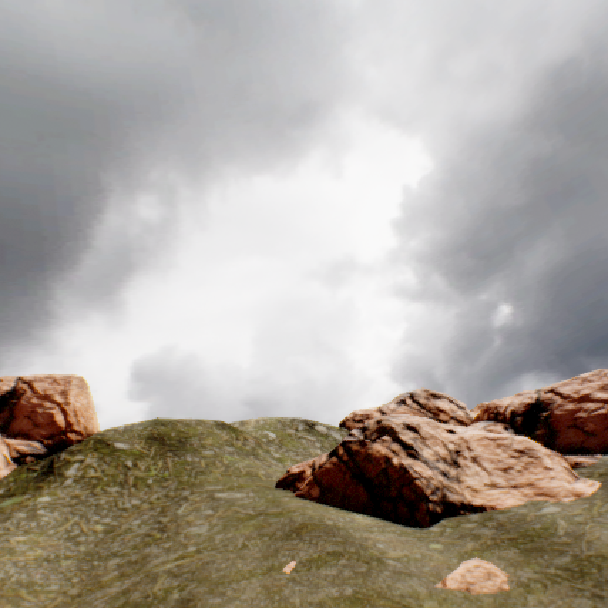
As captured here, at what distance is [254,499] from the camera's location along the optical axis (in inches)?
1100

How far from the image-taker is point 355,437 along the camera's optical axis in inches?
1184

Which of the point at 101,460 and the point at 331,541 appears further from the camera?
the point at 101,460

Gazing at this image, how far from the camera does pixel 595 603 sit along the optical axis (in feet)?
42.6

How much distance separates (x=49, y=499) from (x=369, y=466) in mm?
22178

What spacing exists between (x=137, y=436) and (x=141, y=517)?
49.6ft

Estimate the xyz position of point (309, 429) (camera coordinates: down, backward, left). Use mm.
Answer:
(14021, -48727, -780)

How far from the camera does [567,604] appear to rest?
13340 mm

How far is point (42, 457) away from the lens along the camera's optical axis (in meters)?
41.0

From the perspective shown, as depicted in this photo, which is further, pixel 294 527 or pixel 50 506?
pixel 50 506

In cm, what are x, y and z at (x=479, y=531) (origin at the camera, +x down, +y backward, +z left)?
(1061, -1973, -809)

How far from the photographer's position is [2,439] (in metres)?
40.5

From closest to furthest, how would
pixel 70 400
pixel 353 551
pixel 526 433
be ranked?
pixel 353 551, pixel 526 433, pixel 70 400

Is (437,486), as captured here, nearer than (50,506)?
Yes

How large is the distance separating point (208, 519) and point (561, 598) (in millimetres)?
18257

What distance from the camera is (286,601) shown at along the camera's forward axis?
1506 centimetres

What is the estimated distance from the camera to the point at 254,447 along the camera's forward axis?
137 ft

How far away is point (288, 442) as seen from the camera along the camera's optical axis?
150 ft

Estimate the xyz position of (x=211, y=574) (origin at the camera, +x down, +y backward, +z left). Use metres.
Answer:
(11.17, -18.07, 3.72)

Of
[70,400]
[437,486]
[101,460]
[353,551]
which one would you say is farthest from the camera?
[70,400]

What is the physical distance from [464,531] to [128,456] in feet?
91.7

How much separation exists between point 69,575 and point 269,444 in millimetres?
24177

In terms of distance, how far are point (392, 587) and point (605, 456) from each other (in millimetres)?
17175
